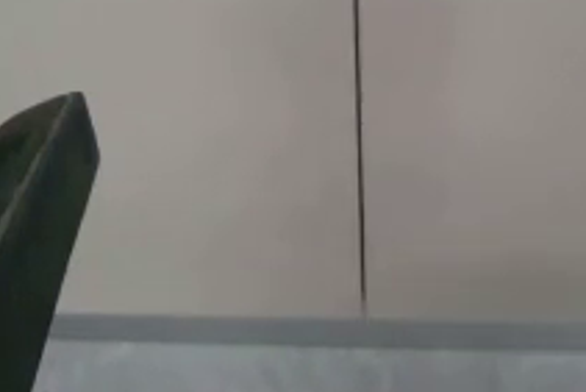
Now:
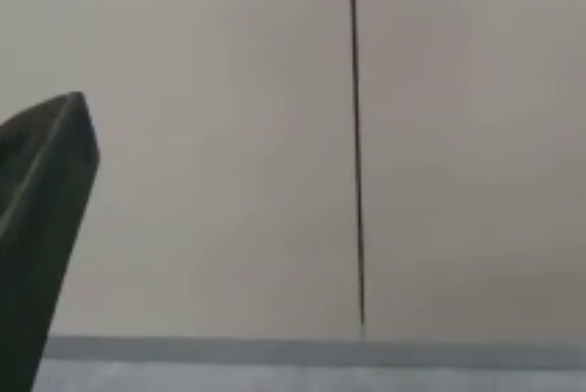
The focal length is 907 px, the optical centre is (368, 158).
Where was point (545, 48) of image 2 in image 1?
[541, 29]
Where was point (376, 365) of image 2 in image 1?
[377, 348]
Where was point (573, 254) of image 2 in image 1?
[569, 233]
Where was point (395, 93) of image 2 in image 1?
[396, 73]
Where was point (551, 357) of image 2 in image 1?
[548, 339]
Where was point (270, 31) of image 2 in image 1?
[275, 12]
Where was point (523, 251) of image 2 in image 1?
[520, 230]
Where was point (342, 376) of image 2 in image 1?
[344, 358]
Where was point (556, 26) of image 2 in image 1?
[551, 7]
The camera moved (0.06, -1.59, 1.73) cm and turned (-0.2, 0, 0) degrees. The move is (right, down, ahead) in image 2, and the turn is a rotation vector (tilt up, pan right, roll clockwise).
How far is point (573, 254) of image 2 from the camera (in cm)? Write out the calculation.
In image 1: (569, 233)
Lens distortion: small
Without the rotation = (569, 233) rotated by (0.2, 0, 0) degrees = (569, 230)
Disparity in y = 230 - 254 = -24 px
Pixels from centre = 230 - 158 = 72 px
Depth = (focal length · move down - pixels from centre · move ahead) / disparity = (907 · (-1.59) - 72 · 1.73) / (-24) = (-1442.13 - 124.56) / (-24) = -1566.69 / (-24) = 65.3 cm
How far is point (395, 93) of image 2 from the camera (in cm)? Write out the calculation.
In image 1: (396, 73)
Lens distortion: small
Without the rotation = (396, 73) rotated by (0.2, 0, 0) degrees = (396, 70)
Disparity in y = 70 - 93 = -23 px
Pixels from centre = 70 - 158 = -88 px
Depth = (focal length · move down - pixels from centre · move ahead) / disparity = (907 · (-1.59) - (-88) · 1.73) / (-23) = (-1442.13 - (-152.24)) / (-23) = -1289.89 / (-23) = 56.1 cm
